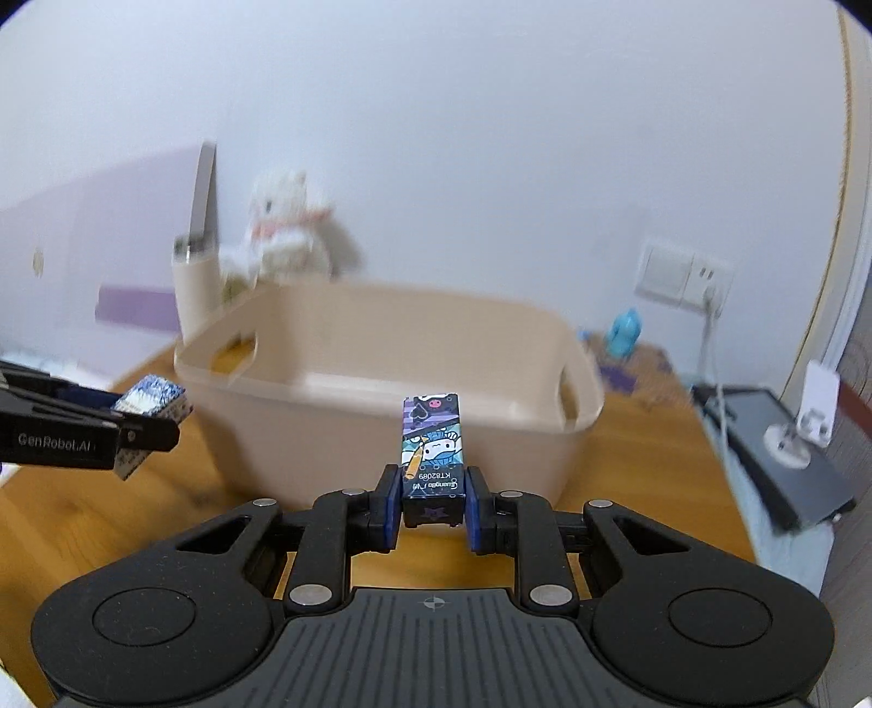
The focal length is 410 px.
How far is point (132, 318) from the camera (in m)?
0.712
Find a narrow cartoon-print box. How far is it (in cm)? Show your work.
Position in the image: (431, 463)
Endpoints: (401, 462), (463, 459)
Size in pixels = √((463 - 401)² + (462 - 459)²) = 62 px
Real size ≈ 2.0 cm
Distance = focal length × real size / size in pixels = 410 × 2.0 / 62 = 13.2 cm
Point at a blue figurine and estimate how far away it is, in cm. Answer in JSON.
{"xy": [622, 337], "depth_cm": 55.7}
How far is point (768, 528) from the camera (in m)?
0.379
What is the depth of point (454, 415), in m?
0.146
